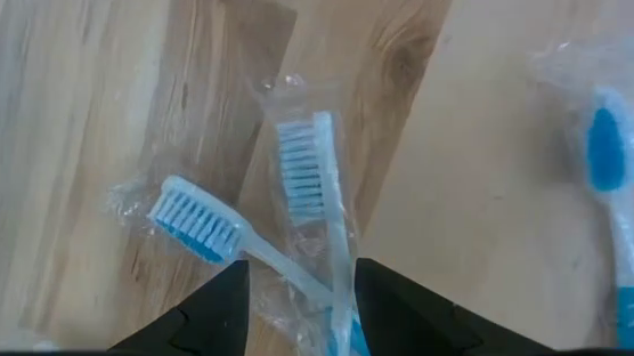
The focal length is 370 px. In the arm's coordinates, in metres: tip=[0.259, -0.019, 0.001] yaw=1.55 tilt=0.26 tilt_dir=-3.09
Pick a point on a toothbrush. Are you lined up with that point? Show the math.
Toothbrush: at (610, 132)
Spot straight below the gripper: (304, 262)
Error right in the picture ≈ 0.095 m
Error up in the picture ≈ 0.042 m
Picture right, in the arm's axes = (cos(yaw), sin(yaw)) = (cos(1.55), sin(1.55)) = (0.021, 1.000)
Picture up, in the arm's axes = (-sin(yaw), cos(yaw)) = (-1.000, 0.021)
Move = error right · picture right + error up · picture up = 0.095 · (0.021, 1.000) + 0.042 · (-1.000, 0.021) = (-0.040, 0.096) m
New position = tip + move = (0.259, -0.019) + (-0.040, 0.096) = (0.219, 0.077) m
Length of the move = √((-0.040)² + 0.096²) = 0.104 m
Lined up (within 0.02 m)? 0.104 ≥ 0.02, so no
